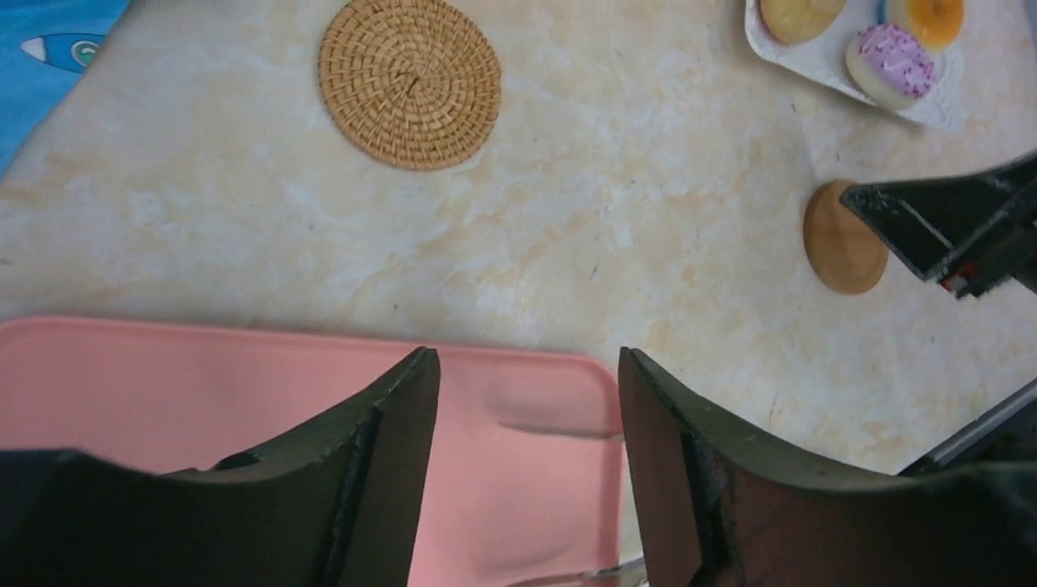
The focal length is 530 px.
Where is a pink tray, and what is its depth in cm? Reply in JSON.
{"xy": [160, 396], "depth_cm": 23.0}
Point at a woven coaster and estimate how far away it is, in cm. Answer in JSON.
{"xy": [409, 67], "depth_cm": 28.3}
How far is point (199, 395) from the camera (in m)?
0.236
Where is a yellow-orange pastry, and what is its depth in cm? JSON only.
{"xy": [794, 31], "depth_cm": 37.4}
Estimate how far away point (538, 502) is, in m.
0.296
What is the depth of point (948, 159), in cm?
47.7
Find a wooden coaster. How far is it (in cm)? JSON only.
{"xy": [848, 253], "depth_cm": 40.5}
